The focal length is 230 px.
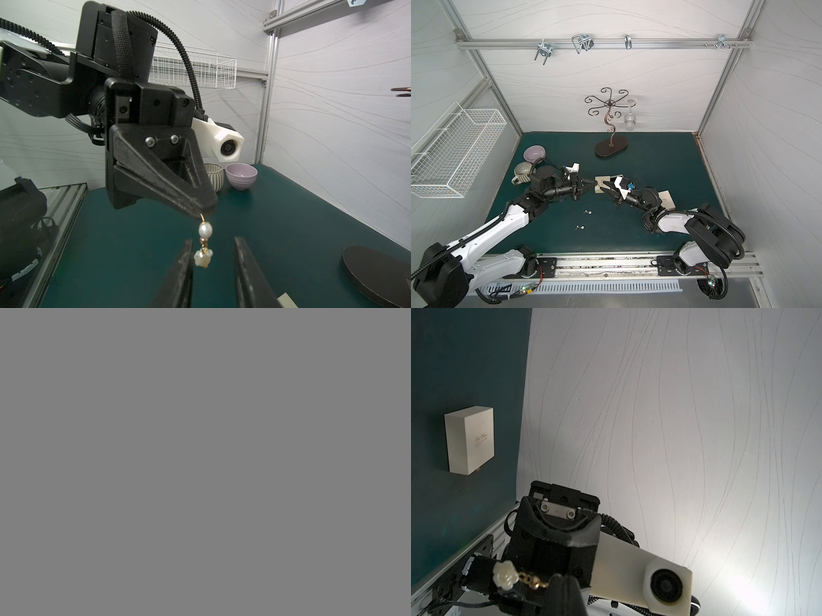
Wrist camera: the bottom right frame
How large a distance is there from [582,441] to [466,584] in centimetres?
44.7

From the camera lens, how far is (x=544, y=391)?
0.672 m

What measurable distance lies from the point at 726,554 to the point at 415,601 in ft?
2.495

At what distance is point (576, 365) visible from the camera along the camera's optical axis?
673 millimetres

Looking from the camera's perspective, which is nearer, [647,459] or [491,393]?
[491,393]

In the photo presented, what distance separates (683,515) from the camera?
2.448ft

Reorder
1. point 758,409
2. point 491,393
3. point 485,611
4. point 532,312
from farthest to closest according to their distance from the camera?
point 758,409 → point 532,312 → point 485,611 → point 491,393

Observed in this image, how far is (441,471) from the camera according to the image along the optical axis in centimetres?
31.5

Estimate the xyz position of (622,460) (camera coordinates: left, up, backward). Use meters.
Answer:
(-0.011, 0.004, -0.715)

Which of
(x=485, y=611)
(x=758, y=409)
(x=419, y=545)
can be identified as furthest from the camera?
(x=758, y=409)

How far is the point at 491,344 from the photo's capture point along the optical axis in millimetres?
408

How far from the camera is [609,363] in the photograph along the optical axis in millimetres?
681

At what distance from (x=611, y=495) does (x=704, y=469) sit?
26.7cm

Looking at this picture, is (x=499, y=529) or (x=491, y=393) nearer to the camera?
(x=491, y=393)

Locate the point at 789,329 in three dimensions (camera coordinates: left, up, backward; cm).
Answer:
(-42.9, 32.1, -71.5)

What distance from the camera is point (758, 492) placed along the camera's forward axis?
0.752m

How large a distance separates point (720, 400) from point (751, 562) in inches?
17.20

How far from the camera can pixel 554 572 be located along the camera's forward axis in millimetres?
174

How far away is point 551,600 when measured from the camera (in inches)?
3.02

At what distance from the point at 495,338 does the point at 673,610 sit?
49.3 cm

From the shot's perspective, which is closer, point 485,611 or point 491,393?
point 491,393

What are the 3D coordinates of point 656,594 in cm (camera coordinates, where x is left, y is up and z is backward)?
(-2.8, -9.7, -19.7)

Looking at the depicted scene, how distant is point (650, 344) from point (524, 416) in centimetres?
40.9
